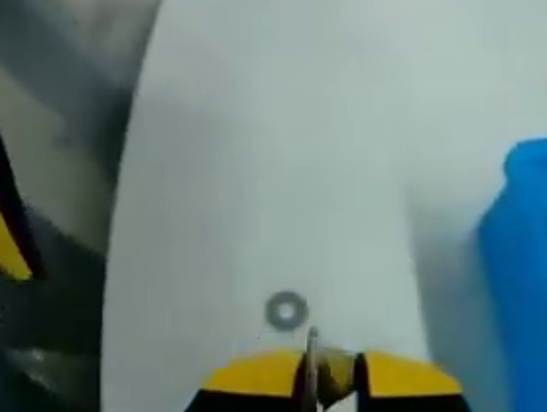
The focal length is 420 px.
**Question:** depth check: pixel (2, 243) vs pixel (146, 273), which is farther
**Answer:** pixel (146, 273)

**Question:** distance camera pixel (516, 387)
**Answer:** 5.1 in

**Question:** i need the depth for pixel (410, 28)
**Answer:** 8.8 in

**Question:** Looking at this photo, is pixel (404, 276) or pixel (215, 395) farther from where the picture was taken?
**Answer:** pixel (404, 276)

